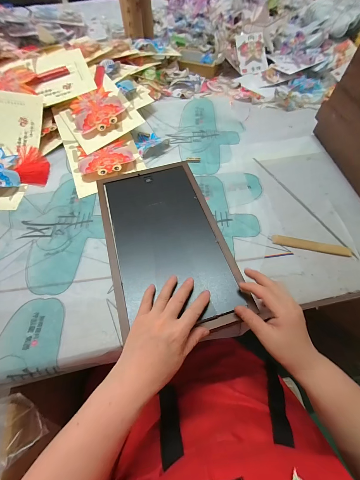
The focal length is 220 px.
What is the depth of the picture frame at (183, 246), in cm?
39.3
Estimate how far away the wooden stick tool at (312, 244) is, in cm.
42.4
